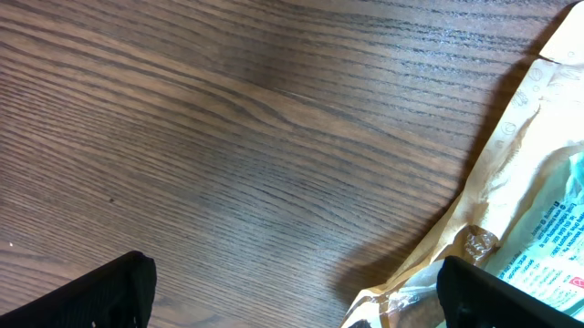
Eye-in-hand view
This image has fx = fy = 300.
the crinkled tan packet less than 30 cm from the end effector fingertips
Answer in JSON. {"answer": true}
